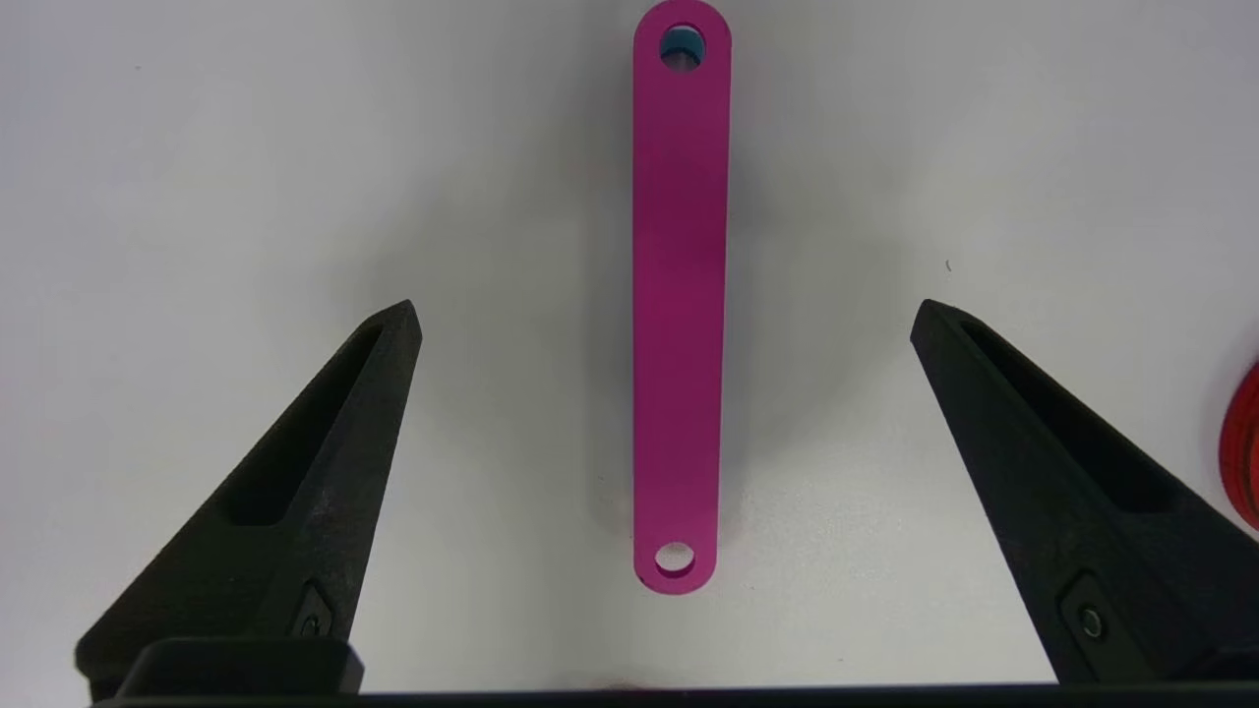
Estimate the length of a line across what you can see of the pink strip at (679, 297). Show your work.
Actual size ≈ 1.9 cm
Edge pixels: (633, 296), (724, 298)
Size in the image = sqrt((724 - 633)^2 + (298 - 296)^2) = 91 px
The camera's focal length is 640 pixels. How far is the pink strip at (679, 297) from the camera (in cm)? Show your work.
Depth = focal length * actual size / size in the image = 640 * 1.9 / 91 = 13.4 cm
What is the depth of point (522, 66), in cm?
14.2
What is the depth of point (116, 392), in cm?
15.4
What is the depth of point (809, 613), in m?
0.170
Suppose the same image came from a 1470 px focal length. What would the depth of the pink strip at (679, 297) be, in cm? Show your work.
Depth = focal length * actual size / size in the image = 1470 * 1.9 / 91 = 30.7 cm
